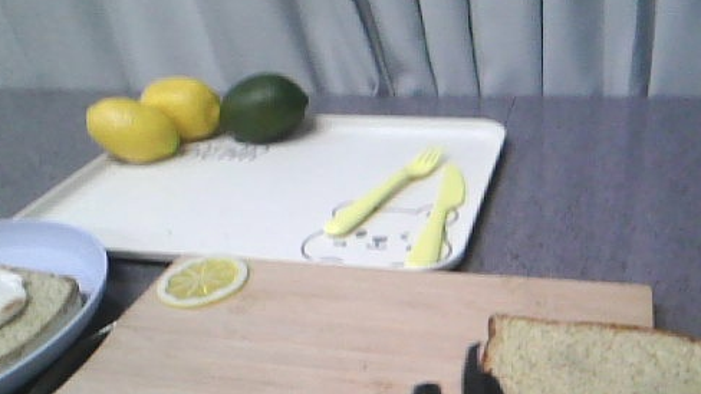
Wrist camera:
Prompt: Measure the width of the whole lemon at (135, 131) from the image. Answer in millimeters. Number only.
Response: 54

